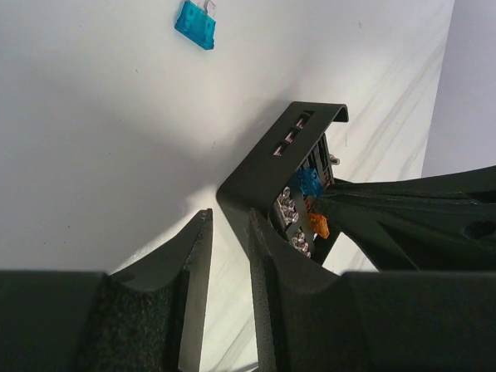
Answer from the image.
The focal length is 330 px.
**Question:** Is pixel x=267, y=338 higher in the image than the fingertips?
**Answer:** No.

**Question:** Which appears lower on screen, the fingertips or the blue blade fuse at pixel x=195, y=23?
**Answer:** The fingertips.

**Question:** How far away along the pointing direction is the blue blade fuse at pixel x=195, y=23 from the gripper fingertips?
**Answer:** ~1.9 in.

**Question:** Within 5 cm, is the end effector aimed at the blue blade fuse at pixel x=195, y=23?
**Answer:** No.

